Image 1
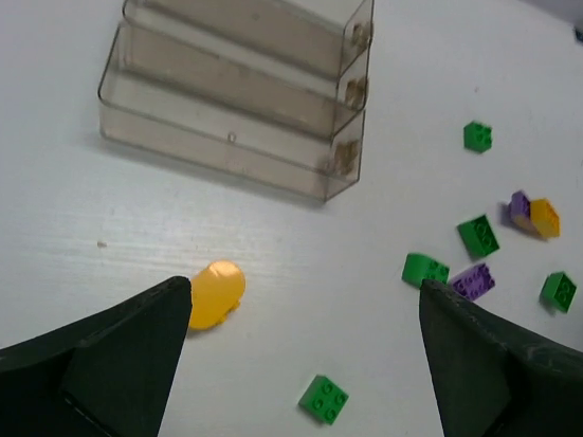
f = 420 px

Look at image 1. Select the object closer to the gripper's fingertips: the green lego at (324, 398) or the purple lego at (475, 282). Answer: The green lego
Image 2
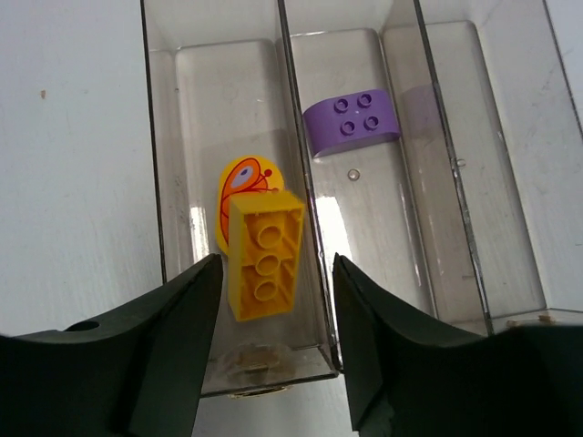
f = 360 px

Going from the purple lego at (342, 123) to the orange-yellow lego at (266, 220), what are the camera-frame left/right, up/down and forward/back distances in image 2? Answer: Left 0.042 m; down 0.064 m; back 0.104 m
